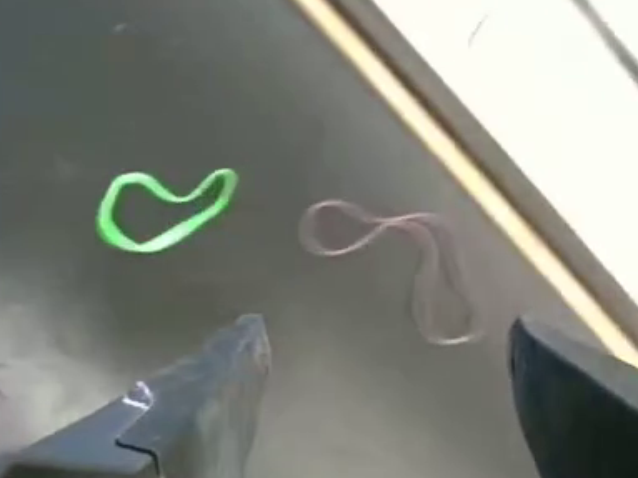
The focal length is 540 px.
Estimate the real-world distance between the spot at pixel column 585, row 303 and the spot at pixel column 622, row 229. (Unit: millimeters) about 72 mm
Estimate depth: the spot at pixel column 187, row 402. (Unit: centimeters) about 6.9 cm
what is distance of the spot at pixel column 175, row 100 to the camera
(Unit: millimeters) about 294 mm
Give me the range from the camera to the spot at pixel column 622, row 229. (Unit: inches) about 14.7 in
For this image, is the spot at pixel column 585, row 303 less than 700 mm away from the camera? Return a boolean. true
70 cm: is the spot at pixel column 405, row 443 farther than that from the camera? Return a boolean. false
